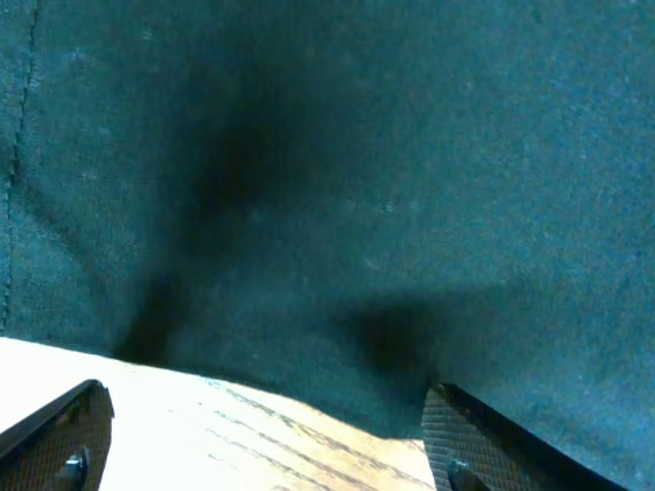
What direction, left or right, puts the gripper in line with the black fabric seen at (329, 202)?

Right.

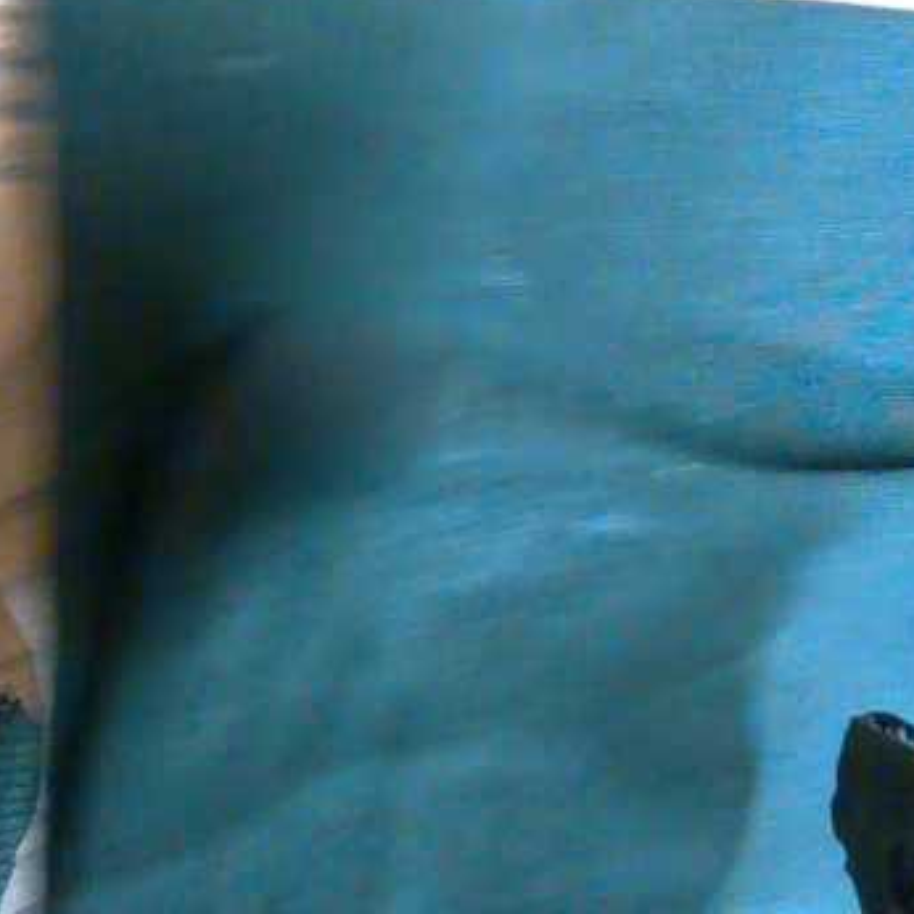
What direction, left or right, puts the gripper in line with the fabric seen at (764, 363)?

Right.

